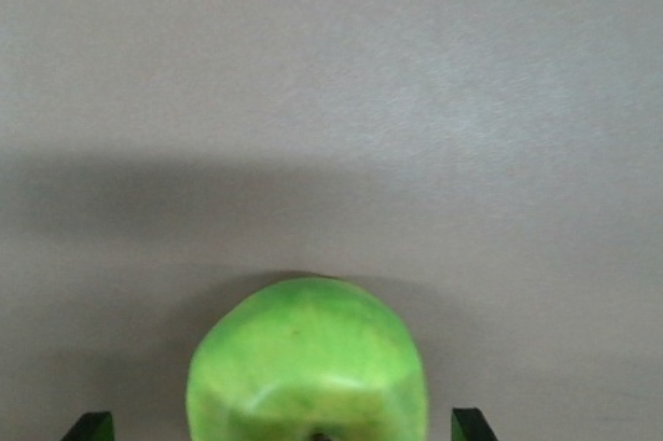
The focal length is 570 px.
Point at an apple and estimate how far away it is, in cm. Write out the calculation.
Pixel: (309, 403)
Opposite edges: (190, 422), (425, 388)
Apparent size = sqrt((425 - 190)**2 + (422 - 388)**2) = 237 px
Real size ~ 7.3 cm
Depth = focal length * real size / apparent size = 570 * 7.3 / 237 = 17.6 cm
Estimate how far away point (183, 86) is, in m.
0.21
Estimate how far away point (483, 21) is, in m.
0.21
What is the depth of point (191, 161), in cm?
21.6
